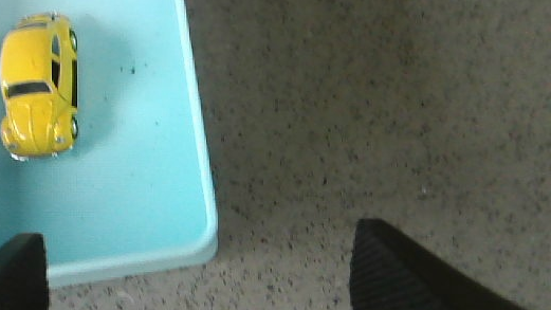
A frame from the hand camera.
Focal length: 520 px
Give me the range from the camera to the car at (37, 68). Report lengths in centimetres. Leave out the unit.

33.4

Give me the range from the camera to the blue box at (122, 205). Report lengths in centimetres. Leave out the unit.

33.5

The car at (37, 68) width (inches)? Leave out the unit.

1.9

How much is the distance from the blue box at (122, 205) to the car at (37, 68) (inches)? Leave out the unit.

4.1

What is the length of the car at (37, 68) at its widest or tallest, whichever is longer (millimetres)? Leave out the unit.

100

